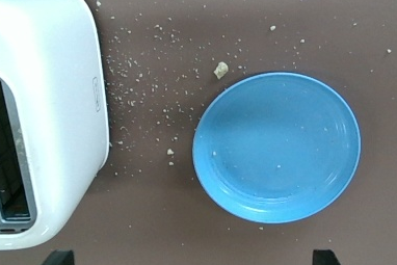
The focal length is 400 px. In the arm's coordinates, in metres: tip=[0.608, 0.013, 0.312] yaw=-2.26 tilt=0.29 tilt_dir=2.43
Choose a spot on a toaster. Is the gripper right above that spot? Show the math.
Toaster: pixel (32, 91)
Going straight down, the gripper lands at: (211, 59)
Gap right in the picture ≈ -0.134 m
Gap up in the picture ≈ 0.019 m, after correcting for the viewing angle (in raw pixels, the point is below the landing spot)
Picture right, in the arm's axes = (cos(yaw), sin(yaw)) = (cos(-2.26), sin(-2.26)) = (-0.636, -0.772)
Picture up, in the arm's axes = (-sin(yaw), cos(yaw)) = (0.772, -0.636)
Move = gap right × picture right + gap up × picture up = -0.134 × (-0.636, -0.772) + 0.019 × (0.772, -0.636) = (0.100, 0.091) m
New position = tip + move = (0.608, 0.013) + (0.100, 0.091) = (0.708, 0.104) m
Length of the move = √(0.100² + 0.091²) = 0.135 m
Lined up (within 0.02 m)? 0.135 ≥ 0.02, so no
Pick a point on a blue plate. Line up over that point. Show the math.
Blue plate: pixel (279, 147)
Going straight down, the gripper lands at: (211, 59)
Gap right in the picture ≈ 0.079 m
Gap up in the picture ≈ -0.110 m
Picture right, in the arm's axes = (cos(yaw), sin(yaw)) = (cos(-2.26), sin(-2.26)) = (-0.636, -0.772)
Picture up, in the arm's axes = (-sin(yaw), cos(yaw)) = (0.772, -0.636)
Move = gap right × picture right + gap up × picture up = 0.079 × (-0.636, -0.772) + (-0.110) × (0.772, -0.636) = (-0.135, 0.009) m
New position = tip + move = (0.608, 0.013) + (-0.135, 0.009) = (0.473, 0.022) m
Length of the move = √((-0.135)² + 0.009²) = 0.135 m
Lined up already (within 0.02 m)? 0.135 ≥ 0.02, so no
